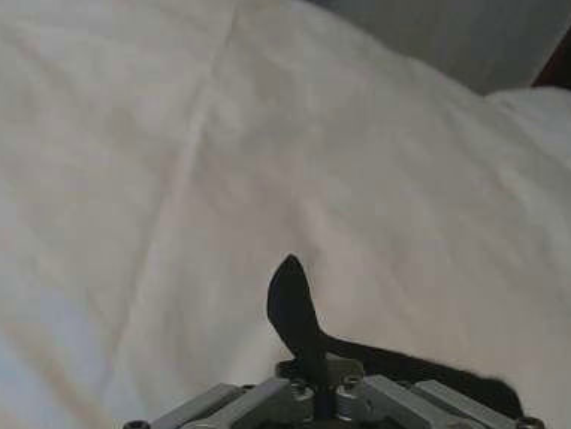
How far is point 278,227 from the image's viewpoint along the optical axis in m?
0.37

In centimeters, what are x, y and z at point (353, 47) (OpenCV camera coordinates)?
(11.6, -28.5, 101.6)

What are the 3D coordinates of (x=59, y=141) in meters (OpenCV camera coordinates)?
(-0.132, -0.042, 0.343)

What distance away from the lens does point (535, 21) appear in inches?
127.64

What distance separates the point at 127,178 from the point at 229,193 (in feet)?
0.22

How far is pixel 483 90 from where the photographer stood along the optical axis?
11.180 feet

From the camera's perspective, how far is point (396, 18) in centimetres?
320.0

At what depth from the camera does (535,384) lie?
0.36 m

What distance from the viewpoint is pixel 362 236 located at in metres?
0.42

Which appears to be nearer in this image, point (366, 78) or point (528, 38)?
point (366, 78)

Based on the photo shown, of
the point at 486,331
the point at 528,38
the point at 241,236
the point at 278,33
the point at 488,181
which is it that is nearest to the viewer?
the point at 241,236

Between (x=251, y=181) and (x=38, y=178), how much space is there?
150 mm

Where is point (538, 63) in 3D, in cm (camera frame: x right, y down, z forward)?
(143.0, -85.1, 335.5)

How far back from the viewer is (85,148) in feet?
1.13

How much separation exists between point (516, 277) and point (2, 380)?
1.328 ft

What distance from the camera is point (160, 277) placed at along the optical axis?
26.9 cm

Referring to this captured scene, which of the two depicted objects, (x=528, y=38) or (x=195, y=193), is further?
(x=528, y=38)

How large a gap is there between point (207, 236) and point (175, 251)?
0.03m

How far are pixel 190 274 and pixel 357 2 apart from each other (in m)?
3.12

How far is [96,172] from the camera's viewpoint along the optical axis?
32.5cm

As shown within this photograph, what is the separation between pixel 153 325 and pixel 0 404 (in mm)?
69

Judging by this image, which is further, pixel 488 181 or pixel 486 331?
pixel 488 181

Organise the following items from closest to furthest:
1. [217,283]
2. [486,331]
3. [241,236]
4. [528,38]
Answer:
[217,283]
[241,236]
[486,331]
[528,38]
